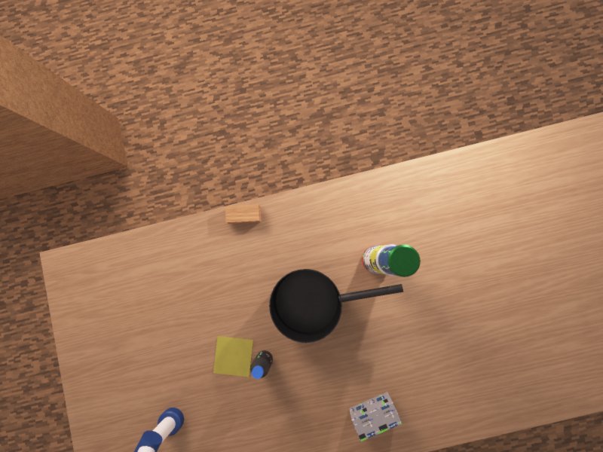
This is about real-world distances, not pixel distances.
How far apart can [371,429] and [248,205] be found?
28.37 inches

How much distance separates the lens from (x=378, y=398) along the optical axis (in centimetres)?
106.2

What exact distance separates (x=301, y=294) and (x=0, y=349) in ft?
5.737

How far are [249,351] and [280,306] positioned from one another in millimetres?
163

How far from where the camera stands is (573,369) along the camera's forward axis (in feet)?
3.497

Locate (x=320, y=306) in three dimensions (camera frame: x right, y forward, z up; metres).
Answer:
(0.058, 1.109, -0.244)

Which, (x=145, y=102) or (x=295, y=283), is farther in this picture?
(x=145, y=102)

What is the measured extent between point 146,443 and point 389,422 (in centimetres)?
63.1

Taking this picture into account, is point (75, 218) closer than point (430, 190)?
No

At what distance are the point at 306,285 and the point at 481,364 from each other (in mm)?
565

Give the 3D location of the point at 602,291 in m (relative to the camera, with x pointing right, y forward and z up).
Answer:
(0.891, 1.081, -0.195)

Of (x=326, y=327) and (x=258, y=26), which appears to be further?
(x=258, y=26)

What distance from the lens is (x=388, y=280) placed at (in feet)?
3.645

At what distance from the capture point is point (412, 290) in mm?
1105

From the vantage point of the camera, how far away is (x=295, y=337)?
102.6cm

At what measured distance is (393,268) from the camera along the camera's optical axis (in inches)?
29.23

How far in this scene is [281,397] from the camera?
1094 mm

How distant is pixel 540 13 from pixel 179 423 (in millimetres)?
2451

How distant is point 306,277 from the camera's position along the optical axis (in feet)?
3.670

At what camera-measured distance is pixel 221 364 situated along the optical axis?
3.633ft

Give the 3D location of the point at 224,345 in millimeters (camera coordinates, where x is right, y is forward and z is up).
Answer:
(-233, 1112, -364)
